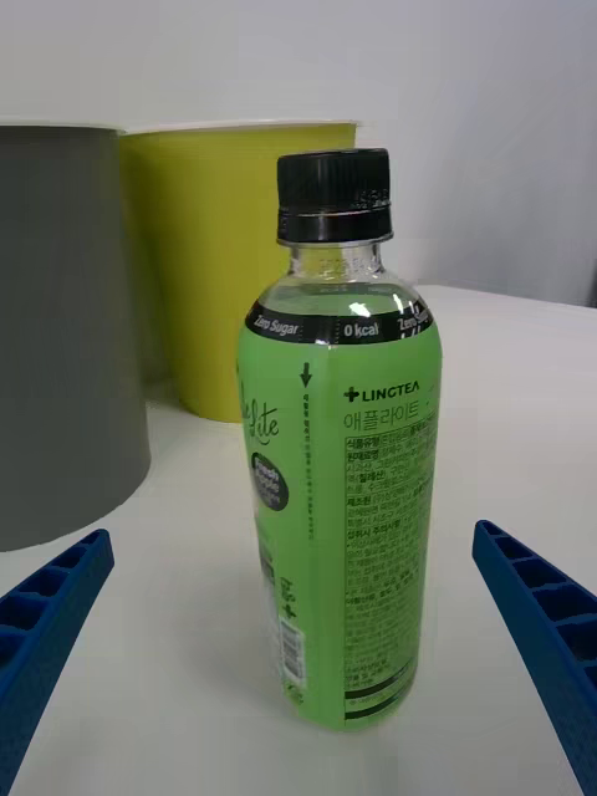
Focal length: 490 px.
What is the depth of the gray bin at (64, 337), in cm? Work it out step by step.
True span ≈ 22.8 cm
Opposite edges: (75, 127), (75, 530)
Span in the image = 530 - 127 = 403 px
Distance from the camera = focal length * true span / span in the image = 490 * 22.8 / 403 = 27.7 cm
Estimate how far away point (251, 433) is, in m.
0.151
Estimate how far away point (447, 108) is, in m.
0.708
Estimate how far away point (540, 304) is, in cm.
72.8
